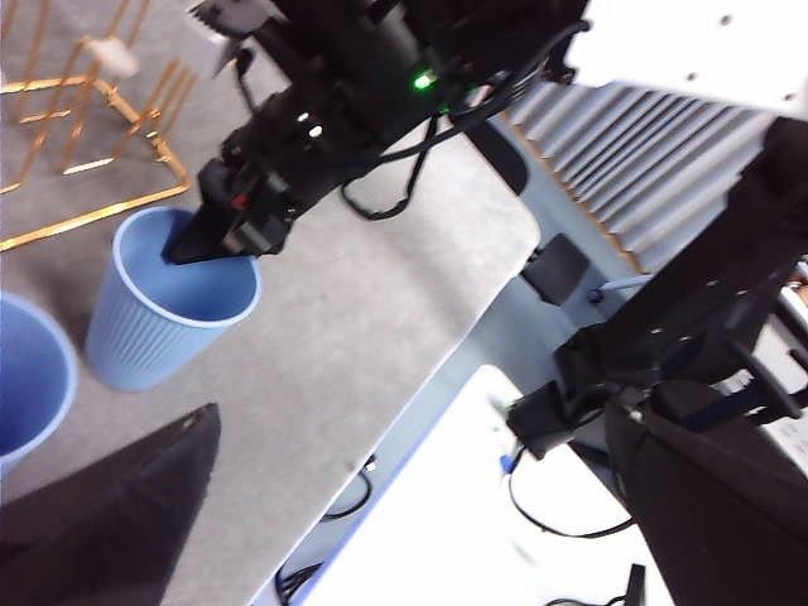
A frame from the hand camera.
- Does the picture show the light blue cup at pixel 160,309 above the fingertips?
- Yes.
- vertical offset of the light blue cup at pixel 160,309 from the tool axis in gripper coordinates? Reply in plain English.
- You'd move 3.8 centimetres down.
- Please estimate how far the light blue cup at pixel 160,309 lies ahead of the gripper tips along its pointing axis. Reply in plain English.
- 16.9 centimetres forward.
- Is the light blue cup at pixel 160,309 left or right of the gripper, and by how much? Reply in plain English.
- That's 13.3 centimetres to the left.
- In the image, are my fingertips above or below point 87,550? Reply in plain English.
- In the image, the fingertips are above point 87,550.
